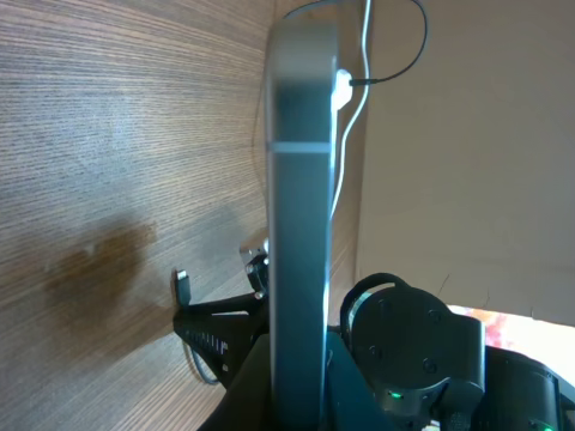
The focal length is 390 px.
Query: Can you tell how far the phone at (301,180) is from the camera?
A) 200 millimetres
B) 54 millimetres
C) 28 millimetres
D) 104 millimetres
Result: B) 54 millimetres
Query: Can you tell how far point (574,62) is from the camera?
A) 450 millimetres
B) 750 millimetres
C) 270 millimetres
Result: B) 750 millimetres
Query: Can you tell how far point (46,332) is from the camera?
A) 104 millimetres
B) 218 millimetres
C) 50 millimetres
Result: B) 218 millimetres
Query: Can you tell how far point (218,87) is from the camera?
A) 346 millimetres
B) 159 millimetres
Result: A) 346 millimetres
